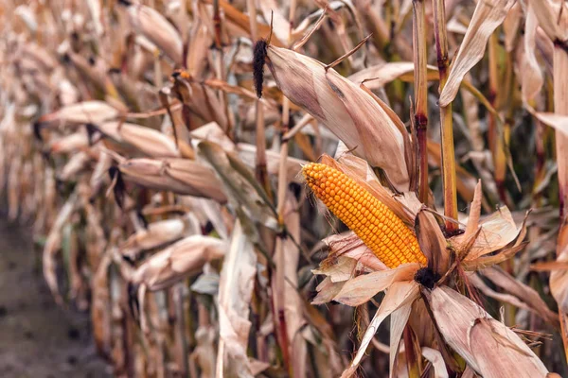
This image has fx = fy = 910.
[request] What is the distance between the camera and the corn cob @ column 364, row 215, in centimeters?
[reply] 102.6 cm.
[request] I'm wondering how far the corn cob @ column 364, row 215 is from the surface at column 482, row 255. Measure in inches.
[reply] 7.1 in.
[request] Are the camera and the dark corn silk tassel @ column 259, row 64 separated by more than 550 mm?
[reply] Yes.
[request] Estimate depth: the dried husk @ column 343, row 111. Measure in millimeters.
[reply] 1093 mm.
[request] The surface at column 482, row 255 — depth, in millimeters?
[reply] 1109 mm.
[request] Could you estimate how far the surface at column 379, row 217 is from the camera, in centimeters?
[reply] 103.8 cm.
